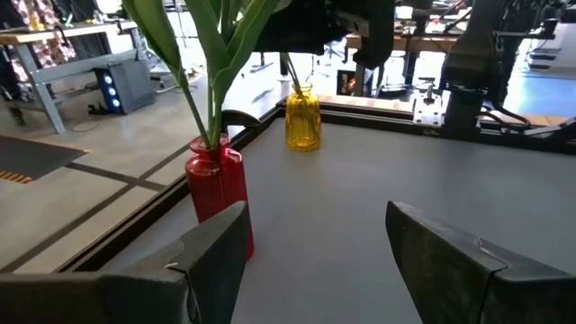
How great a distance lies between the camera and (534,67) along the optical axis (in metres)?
4.05

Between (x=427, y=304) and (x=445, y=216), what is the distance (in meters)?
0.32

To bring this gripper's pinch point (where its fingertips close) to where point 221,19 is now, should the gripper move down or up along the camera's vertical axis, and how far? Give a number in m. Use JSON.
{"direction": "up", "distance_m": 0.114}

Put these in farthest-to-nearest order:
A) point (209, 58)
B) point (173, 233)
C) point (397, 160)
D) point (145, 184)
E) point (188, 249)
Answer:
point (145, 184) > point (397, 160) > point (173, 233) > point (209, 58) > point (188, 249)

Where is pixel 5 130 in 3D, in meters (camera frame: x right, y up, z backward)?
(-2.760, 0.326, -2.791)

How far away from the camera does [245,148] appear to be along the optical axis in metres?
0.53

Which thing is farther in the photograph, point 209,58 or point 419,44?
point 419,44

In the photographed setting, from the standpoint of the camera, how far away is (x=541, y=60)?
4.06 metres

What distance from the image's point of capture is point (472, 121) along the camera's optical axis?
0.52 metres

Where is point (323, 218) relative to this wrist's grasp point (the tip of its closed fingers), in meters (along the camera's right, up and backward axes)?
(0.030, -0.048, -0.253)

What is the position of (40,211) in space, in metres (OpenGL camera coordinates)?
(-1.511, -0.285, -1.734)

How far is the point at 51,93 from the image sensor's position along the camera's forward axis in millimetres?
2775

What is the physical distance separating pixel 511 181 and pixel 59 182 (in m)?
2.50

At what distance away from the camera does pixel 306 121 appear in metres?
0.50

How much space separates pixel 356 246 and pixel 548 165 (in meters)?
0.36

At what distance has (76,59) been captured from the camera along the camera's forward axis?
289.7 centimetres

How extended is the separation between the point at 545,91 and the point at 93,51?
499.0 centimetres

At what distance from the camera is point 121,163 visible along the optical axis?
87.30 inches

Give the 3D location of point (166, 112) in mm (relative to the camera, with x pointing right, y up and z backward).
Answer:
(-1338, 553, -3106)

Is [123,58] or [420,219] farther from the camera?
[123,58]

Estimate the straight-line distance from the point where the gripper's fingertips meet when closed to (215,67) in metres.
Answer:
0.14

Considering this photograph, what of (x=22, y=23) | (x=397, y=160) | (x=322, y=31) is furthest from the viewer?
(x=22, y=23)

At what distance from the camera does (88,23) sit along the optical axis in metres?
2.96

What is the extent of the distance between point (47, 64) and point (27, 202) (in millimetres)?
1600

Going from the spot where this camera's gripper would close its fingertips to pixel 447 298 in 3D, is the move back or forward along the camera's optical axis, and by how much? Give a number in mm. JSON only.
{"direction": "back", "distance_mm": 39}

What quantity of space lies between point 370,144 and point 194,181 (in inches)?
14.19

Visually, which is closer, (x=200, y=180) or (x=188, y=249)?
(x=188, y=249)
